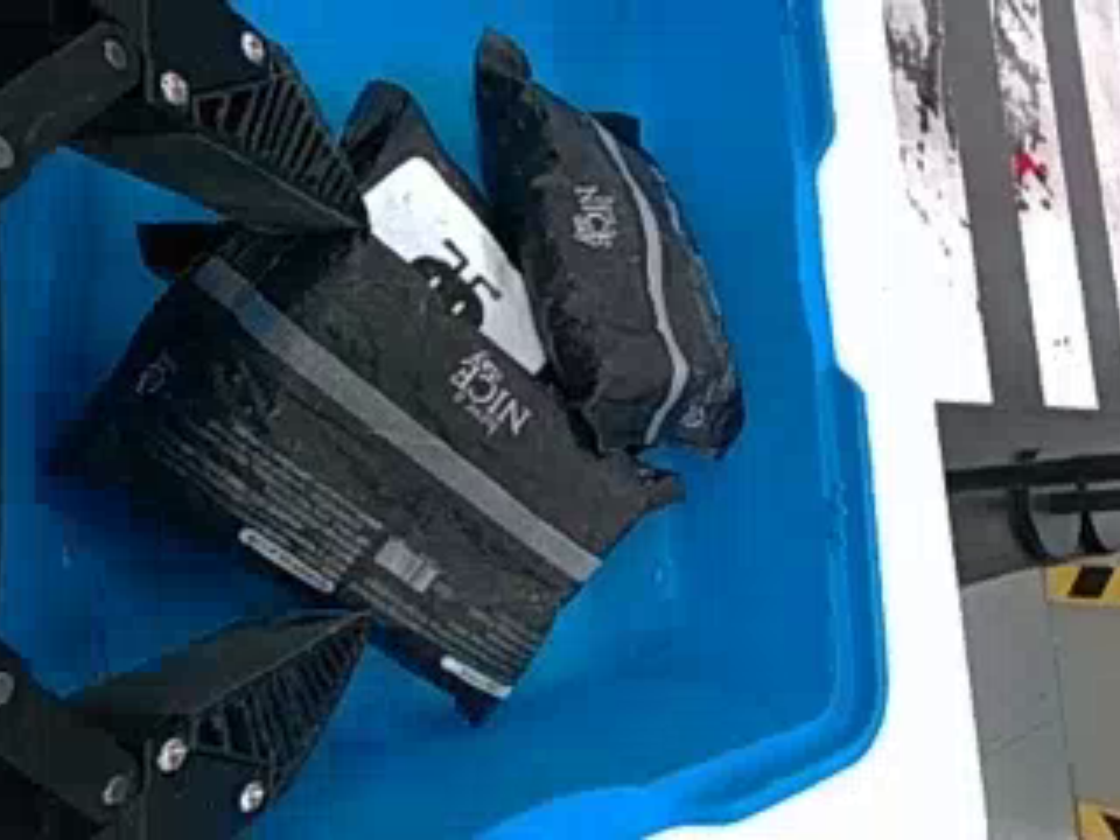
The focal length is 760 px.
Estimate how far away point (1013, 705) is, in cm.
193.5
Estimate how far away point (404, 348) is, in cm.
18.2
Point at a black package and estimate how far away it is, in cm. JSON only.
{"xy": [593, 232], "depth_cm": 21.8}
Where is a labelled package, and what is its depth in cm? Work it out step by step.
Position in the image: (320, 425)
Edge pixels: (150, 315), (587, 578)
Apparent span = √((587 − 150)² + (578 − 315)²) = 510 px
Actual span ≈ 12.3 cm
Depth = focal length × actual span / apparent span = 760 × 12.3 / 510 = 18.3 cm
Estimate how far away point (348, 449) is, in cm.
17.8
